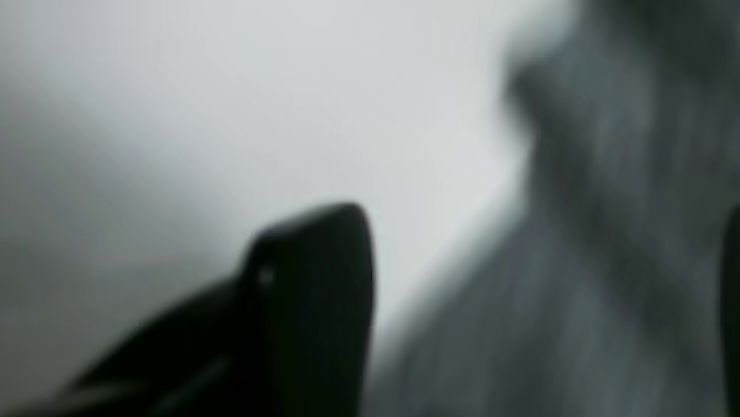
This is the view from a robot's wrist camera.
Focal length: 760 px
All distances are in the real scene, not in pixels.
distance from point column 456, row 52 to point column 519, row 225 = 1.9 inches
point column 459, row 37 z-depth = 7.9 inches
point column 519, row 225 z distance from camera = 7.2 inches
